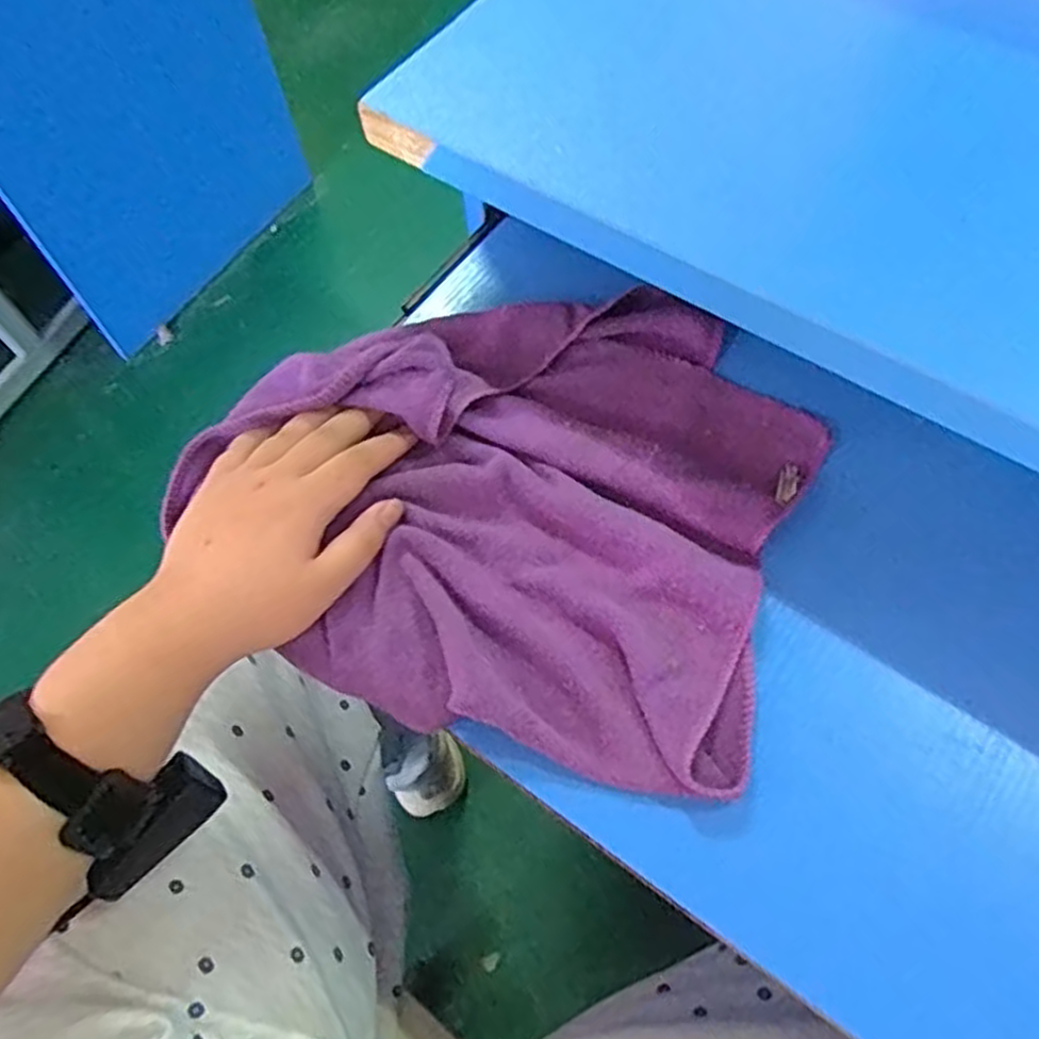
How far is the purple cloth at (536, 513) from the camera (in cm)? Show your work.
Edges: (175, 463), (826, 459)
Real size ≈ 33.6 cm
Size in the image = √((826 - 175)² + (463 - 459)²) = 651 px
Focal length ≈ 820 px
Distance = focal length · real size / size in the image = 820 · 33.6 / 651 = 42.3 cm
